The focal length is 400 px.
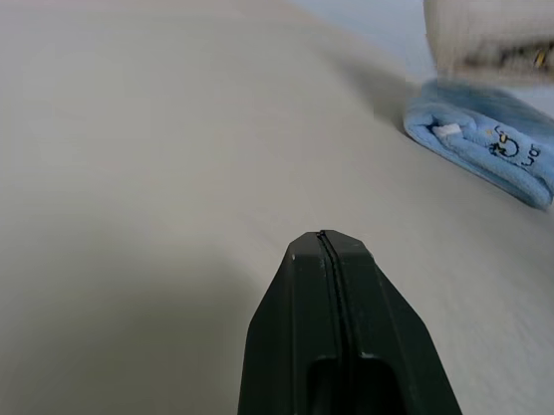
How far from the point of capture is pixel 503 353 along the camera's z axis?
172mm

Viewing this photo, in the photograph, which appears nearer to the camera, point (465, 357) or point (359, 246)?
point (359, 246)

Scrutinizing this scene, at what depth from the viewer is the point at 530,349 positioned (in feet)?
0.598

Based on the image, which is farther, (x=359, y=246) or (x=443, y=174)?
(x=443, y=174)

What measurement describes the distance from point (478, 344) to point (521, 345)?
30mm

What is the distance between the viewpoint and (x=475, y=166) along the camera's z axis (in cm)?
34.6

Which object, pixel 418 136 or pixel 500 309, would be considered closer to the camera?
pixel 500 309

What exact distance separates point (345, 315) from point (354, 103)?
1.113ft

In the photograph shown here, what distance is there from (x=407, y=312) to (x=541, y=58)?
302 millimetres

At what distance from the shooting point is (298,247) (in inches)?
3.12

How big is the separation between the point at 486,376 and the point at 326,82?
12.14 inches

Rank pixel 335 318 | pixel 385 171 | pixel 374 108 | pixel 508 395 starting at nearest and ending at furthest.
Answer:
pixel 335 318 → pixel 508 395 → pixel 385 171 → pixel 374 108

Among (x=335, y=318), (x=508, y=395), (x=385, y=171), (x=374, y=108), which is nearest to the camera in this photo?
(x=335, y=318)

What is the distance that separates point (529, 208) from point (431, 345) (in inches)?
13.64

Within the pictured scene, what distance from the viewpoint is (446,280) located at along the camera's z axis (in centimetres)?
19.8

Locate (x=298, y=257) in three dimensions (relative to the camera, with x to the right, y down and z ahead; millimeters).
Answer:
(4, 10, 75)

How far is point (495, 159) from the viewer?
1.086 feet

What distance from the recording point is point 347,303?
6.6cm

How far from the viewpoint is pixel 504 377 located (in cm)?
16.0

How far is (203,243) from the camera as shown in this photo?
6.14 inches

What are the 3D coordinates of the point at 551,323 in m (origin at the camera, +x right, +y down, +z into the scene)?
(0.148, 0.063, 0.208)

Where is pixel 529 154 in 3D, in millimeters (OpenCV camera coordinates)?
(208, -44, 319)
